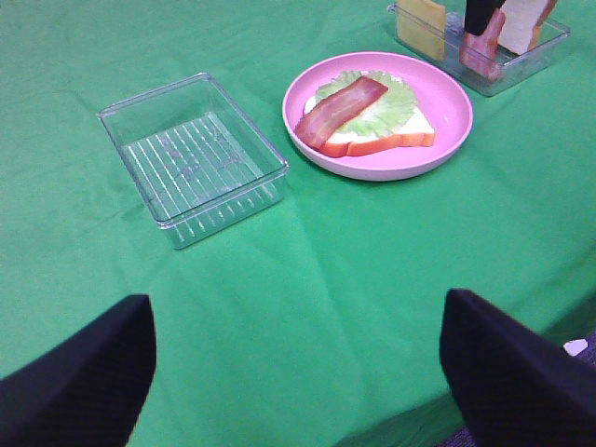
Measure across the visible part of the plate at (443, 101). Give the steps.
Physical size ≈ 20.8 cm
Edge pixels: (283, 115), (472, 115)
Size in the image = 472 − 283 = 189 px
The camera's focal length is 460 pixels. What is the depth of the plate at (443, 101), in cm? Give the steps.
Distance = focal length × physical size ÷ size in the image = 460 × 20.8 ÷ 189 = 50.6 cm
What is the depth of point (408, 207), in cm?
46.2
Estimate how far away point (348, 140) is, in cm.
49.5
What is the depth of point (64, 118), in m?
0.571
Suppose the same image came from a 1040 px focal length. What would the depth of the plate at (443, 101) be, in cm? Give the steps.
Distance = focal length × physical size ÷ size in the image = 1040 × 20.8 ÷ 189 = 114.5 cm
